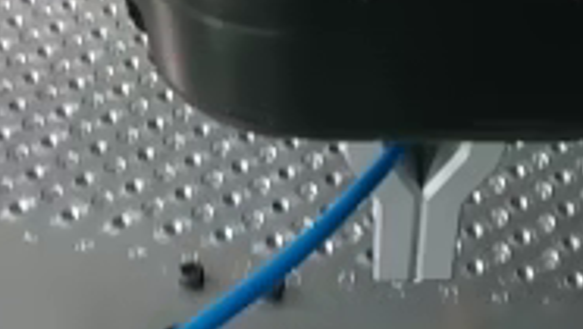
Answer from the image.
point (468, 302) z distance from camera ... 355mm
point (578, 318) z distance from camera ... 352mm
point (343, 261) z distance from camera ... 366mm
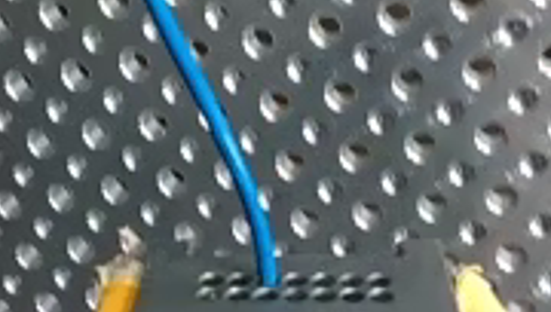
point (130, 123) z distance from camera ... 287mm
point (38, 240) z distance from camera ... 313mm
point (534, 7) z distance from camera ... 246mm
